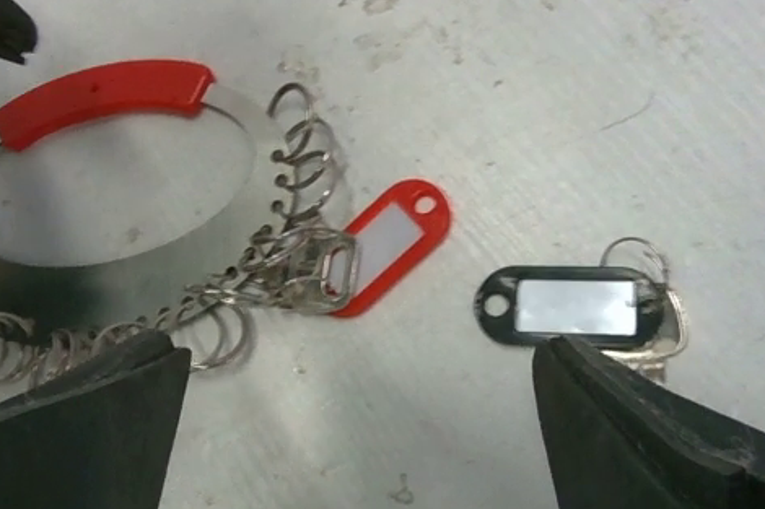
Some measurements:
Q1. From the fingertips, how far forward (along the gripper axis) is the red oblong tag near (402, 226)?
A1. Around 2.3 inches forward.

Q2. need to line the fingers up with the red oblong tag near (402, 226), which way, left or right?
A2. Looks like right.

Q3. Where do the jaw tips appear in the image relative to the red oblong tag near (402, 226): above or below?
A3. In the image, the jaw tips are below the red oblong tag near (402, 226).

